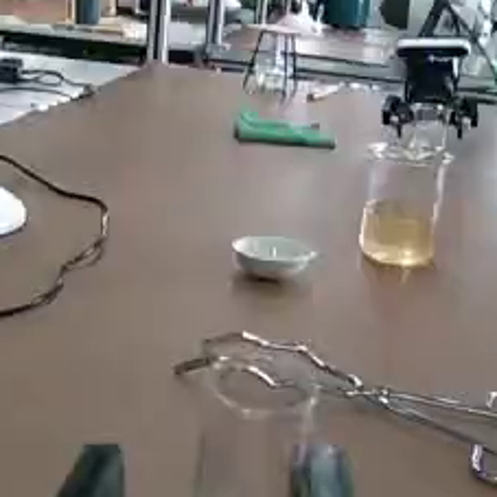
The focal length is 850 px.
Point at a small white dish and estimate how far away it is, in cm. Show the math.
Location: (274, 259)
Endpoints: (237, 259), (314, 259)
Size in the image = 314 - 237 = 77 px
Physical size ≈ 6.1 cm
Depth = focal length × physical size / size in the image = 850 × 6.1 / 77 = 67.3 cm
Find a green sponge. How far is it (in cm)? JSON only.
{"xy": [266, 132], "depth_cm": 125.6}
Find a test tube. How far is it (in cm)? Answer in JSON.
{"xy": [255, 419], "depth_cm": 13.4}
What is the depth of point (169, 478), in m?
0.41
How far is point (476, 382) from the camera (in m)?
0.55
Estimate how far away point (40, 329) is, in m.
0.56
